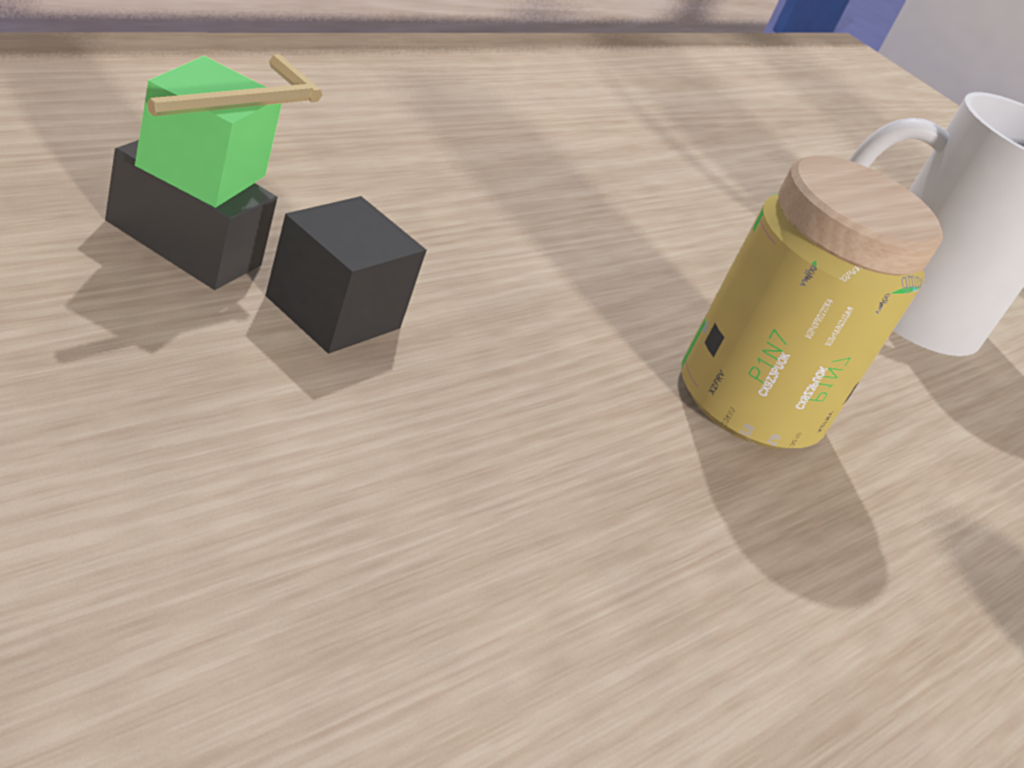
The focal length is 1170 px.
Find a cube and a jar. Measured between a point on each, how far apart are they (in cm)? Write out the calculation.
Cube: at (206, 138), depth ≈ 41.1 cm
Jar: at (809, 301), depth ≈ 43.3 cm
Offset across the image ≈ 22.4 cm
Depth offset = 43.3 − 41.1 = 2.2 cm
Distance = √(offset across the image² + depth offset²) = √(22.4² + 2.2²) = 22.5 cm
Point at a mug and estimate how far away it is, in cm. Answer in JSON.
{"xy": [969, 218], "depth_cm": 55.7}
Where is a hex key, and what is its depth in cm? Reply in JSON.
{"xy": [242, 96], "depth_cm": 41.2}
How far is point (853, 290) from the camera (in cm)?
42.7
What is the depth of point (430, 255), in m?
0.510
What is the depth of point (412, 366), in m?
0.445
